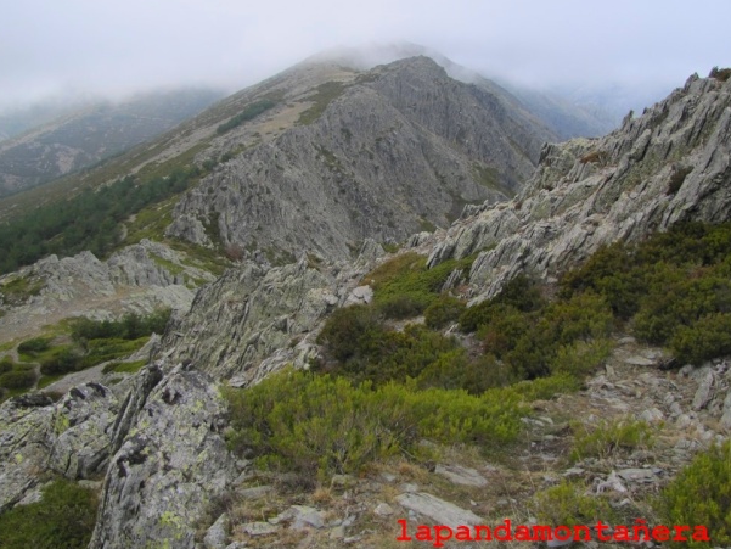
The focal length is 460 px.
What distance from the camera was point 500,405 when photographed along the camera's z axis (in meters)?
9.63

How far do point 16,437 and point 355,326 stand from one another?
38.6 feet

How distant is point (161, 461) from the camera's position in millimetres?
7822

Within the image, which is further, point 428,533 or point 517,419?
point 517,419

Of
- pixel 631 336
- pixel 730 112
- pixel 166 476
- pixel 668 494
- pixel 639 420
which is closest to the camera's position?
pixel 668 494

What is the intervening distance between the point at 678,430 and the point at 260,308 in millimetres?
31598

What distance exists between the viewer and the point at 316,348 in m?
20.0

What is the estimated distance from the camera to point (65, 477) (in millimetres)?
10285

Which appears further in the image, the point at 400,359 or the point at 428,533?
the point at 400,359

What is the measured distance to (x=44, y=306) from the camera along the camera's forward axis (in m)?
67.4

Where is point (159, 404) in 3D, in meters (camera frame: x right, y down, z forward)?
(-3.88, 2.46, 8.81)

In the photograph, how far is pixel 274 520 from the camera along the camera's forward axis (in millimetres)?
6539

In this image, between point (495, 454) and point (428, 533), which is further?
point (495, 454)

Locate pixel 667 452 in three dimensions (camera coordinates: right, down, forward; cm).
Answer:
(510, 300, 771)

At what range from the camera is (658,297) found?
1388 cm

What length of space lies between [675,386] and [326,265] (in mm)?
50176

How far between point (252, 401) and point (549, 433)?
600 centimetres

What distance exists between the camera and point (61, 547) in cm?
815

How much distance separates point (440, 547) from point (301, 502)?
2212 millimetres

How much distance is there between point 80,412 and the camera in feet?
39.5

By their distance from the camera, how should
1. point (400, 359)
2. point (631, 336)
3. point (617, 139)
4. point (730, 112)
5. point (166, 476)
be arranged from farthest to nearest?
point (617, 139), point (730, 112), point (400, 359), point (631, 336), point (166, 476)

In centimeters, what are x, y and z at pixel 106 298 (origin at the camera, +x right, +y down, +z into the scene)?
(-4068, 384, 7325)

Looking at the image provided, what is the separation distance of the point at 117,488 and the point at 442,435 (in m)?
5.52
